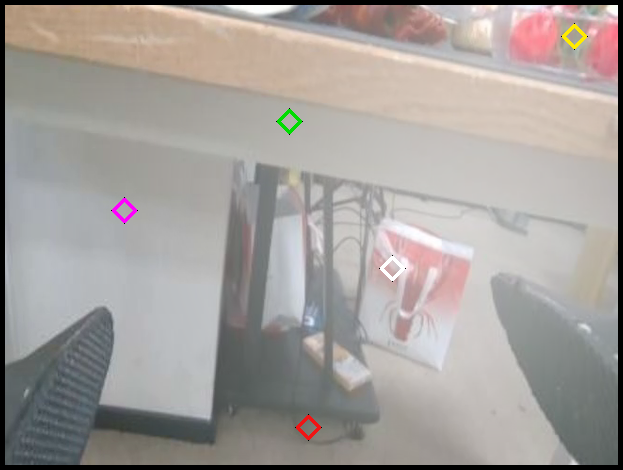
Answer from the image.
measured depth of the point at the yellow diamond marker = 31.5cm
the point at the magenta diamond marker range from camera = 84.6cm
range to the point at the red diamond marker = 113.0cm
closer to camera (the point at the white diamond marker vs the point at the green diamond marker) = the point at the green diamond marker
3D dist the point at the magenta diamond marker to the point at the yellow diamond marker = 74.8cm
